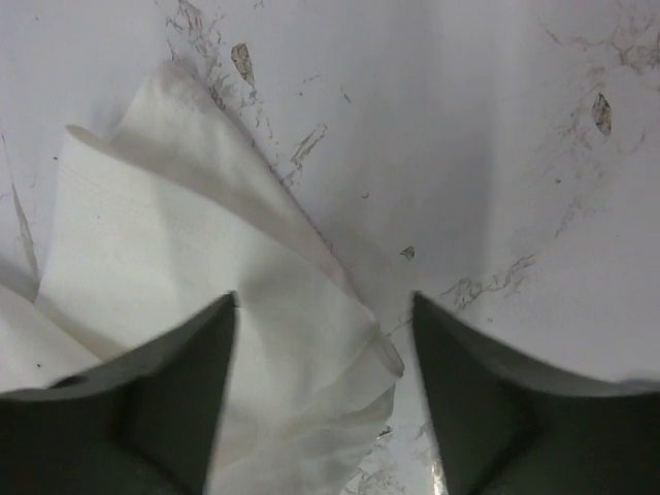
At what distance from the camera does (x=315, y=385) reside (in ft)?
0.535

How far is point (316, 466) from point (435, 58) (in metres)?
0.172

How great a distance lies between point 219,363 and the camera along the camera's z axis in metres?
0.122

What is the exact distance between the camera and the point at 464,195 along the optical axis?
5.86 inches

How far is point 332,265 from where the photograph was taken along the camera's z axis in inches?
6.31

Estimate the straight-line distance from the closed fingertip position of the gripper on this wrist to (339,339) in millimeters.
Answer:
19

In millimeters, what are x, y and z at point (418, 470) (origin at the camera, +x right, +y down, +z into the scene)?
(40, 99, 178)

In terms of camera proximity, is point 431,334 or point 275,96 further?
point 275,96

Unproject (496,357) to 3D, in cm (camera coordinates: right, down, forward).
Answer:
(3.7, 2.4, 8.7)

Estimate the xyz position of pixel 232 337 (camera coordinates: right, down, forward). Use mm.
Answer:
(-33, 31, 140)

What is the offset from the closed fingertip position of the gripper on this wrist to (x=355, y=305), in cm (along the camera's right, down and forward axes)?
(1.2, 0.1, 0.6)

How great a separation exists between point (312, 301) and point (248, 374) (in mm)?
45

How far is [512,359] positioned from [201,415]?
7.8 centimetres

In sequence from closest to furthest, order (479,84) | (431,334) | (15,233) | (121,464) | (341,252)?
1. (121,464)
2. (431,334)
3. (479,84)
4. (341,252)
5. (15,233)

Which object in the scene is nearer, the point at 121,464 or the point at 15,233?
the point at 121,464

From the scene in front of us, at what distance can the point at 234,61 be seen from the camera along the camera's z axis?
0.151m

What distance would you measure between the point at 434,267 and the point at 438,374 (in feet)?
0.177

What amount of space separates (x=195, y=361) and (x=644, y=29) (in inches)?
6.67

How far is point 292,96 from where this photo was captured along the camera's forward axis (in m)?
0.151

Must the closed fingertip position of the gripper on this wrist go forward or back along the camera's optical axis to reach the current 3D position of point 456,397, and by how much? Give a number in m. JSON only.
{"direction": "back", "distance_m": 0.052}

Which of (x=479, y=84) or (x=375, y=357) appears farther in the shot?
(x=375, y=357)

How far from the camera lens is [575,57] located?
133 millimetres

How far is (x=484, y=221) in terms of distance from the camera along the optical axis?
150 millimetres

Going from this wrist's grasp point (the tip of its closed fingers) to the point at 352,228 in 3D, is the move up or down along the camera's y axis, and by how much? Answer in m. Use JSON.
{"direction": "up", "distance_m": 0.029}

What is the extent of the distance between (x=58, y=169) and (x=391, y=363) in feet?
0.538

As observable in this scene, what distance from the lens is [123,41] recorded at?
156 mm

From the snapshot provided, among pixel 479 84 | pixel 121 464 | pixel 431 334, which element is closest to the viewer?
pixel 121 464
